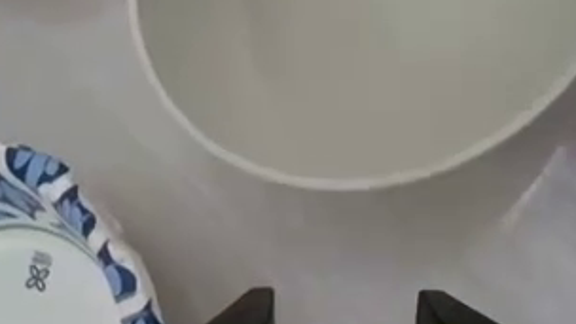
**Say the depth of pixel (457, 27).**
approximately 24.5 cm

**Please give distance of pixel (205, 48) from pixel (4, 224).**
approximately 12.3 cm

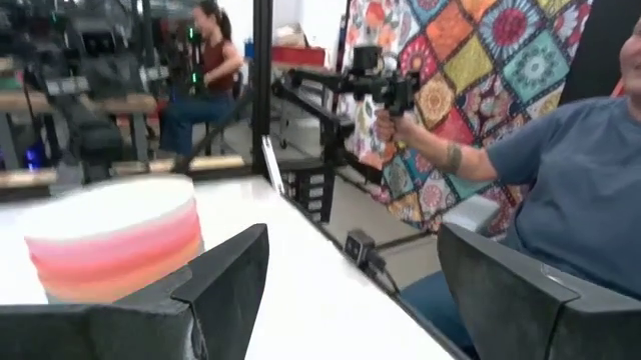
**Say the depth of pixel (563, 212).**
approximately 65.1 cm

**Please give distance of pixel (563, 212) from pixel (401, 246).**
approximately 187.1 cm

